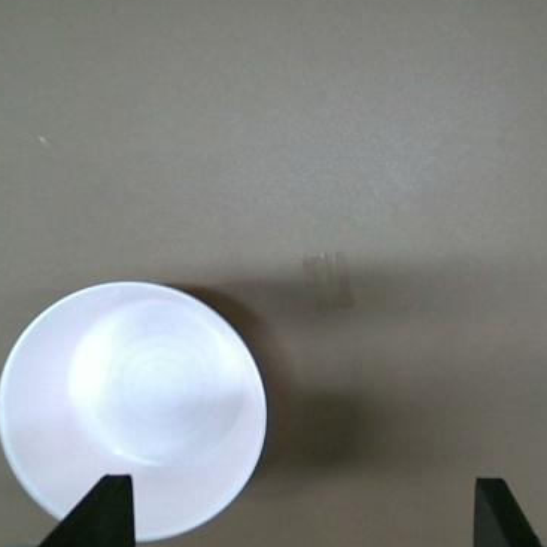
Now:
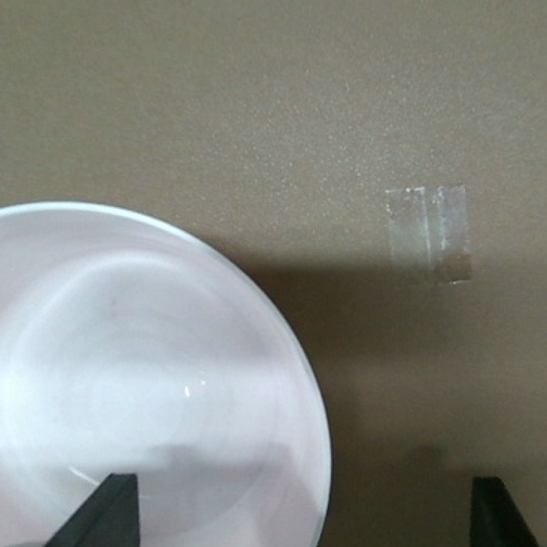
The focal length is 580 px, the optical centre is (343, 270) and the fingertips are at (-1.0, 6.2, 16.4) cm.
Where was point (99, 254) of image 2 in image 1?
[135, 301]
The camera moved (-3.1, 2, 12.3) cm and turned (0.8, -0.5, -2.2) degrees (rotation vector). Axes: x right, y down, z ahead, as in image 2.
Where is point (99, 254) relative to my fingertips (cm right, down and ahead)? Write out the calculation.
Same point in image 1: (135, 301)
Lens distortion: small
Without the rotation = (135, 301) rotated by (-0.8, 0.5, 2.2) degrees = (139, 301)
Shift in y = 301 - 254 = 47 px
Pixels from centre = 301 - 270 = 31 px
Depth = (focal length × move down - pixels from centre × move ahead) / shift = (580 × 2 - 31 × 12.3) / 47 = (1160 - 381.3) / 47 = 778.7 / 47 = 16.6 cm
Right of the camera = (x - centre x) × depth / focal length = (99 - 343) × 16.6 / 580 = -7.0 cm
Down from the camera = (y - centre y) × depth / focal length = (254 - 270) × 16.6 / 580 = -0.5 cm
Offset = (right, down, depth) - fingertips = (-7.0, -0.5, 16.6) - (-1.0, 6.2, 16.4) = (-6.0, -6.7, 0.2) cm
Would closing now pinch that exact spot? no
